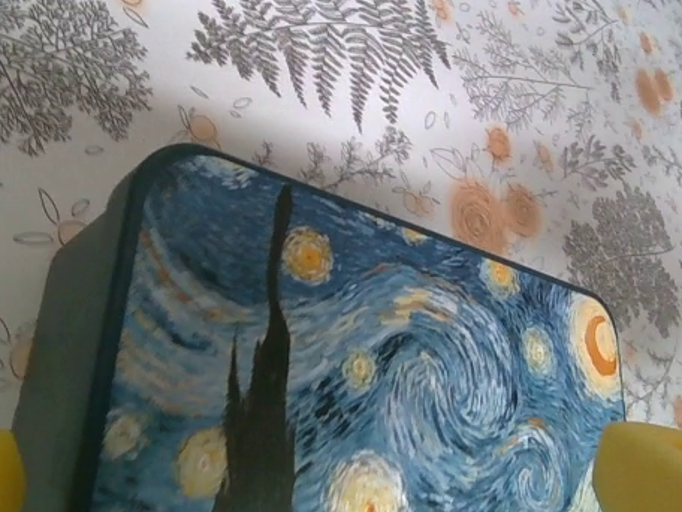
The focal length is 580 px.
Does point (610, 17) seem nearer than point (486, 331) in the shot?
No

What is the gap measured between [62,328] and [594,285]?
0.316 m

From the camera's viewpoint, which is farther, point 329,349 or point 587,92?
point 587,92

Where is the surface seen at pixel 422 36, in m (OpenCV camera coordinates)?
(0.042, -0.114, 0.303)

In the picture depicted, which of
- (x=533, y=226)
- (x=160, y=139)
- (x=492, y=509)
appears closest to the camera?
(x=492, y=509)

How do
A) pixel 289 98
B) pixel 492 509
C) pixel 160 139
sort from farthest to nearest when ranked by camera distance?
pixel 289 98, pixel 160 139, pixel 492 509

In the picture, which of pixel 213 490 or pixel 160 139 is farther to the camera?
pixel 160 139

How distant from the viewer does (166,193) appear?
11.0cm

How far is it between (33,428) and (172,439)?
0.143 feet

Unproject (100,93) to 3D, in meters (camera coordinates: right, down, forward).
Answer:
(-0.078, -0.053, 0.182)

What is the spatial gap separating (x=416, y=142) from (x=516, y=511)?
0.174 m

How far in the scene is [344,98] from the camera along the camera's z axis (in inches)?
10.04

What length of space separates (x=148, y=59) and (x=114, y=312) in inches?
5.00

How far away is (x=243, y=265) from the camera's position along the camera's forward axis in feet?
0.385

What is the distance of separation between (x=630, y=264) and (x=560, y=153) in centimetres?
9.2

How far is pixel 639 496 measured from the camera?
3.45 inches

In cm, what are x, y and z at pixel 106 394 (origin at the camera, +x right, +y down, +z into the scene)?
(-3.9, 2.3, 9.4)

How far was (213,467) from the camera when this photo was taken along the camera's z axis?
0.105 metres

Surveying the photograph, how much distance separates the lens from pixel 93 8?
7.33 inches

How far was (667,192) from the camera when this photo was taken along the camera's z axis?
46.3 cm

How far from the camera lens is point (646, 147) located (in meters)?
0.457

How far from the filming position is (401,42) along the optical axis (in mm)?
290
